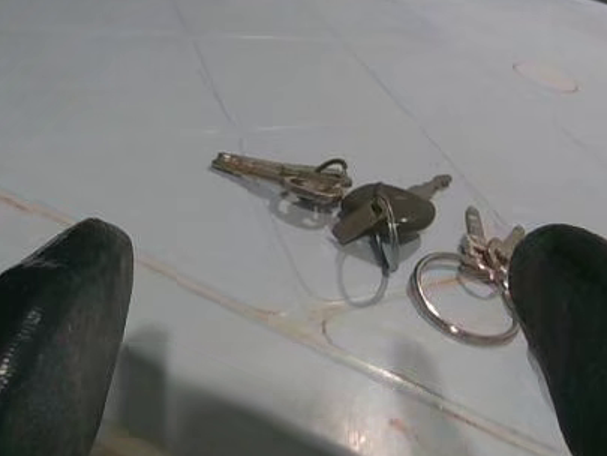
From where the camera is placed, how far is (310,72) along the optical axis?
37.0 cm

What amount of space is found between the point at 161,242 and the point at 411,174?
5.26 inches

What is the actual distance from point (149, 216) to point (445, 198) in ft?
0.449

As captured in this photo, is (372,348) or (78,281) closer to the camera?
(78,281)

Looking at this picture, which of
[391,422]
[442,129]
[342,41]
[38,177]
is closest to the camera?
[391,422]

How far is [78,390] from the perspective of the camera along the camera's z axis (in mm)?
76

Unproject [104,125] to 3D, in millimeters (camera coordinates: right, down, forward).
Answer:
(-89, -45, 266)

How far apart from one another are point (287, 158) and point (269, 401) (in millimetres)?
133

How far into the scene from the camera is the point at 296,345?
193mm

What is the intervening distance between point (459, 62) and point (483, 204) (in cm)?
20.3

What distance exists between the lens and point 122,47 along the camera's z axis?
0.336 meters

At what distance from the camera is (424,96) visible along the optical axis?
15.06 inches

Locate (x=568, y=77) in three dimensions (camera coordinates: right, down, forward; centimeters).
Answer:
(20.9, -12.0, 49.3)

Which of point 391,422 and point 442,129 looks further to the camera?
point 442,129

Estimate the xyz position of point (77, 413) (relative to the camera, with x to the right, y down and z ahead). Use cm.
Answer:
(-2.8, 2.3, 7.5)

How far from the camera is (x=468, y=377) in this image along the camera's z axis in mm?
201

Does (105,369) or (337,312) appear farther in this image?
(337,312)

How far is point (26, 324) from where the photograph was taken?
6.6 centimetres

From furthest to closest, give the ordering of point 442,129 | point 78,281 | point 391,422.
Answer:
point 442,129
point 391,422
point 78,281

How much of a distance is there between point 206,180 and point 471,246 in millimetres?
113

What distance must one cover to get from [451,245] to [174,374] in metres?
0.130

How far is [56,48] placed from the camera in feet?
1.032

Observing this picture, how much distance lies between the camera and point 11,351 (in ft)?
0.203
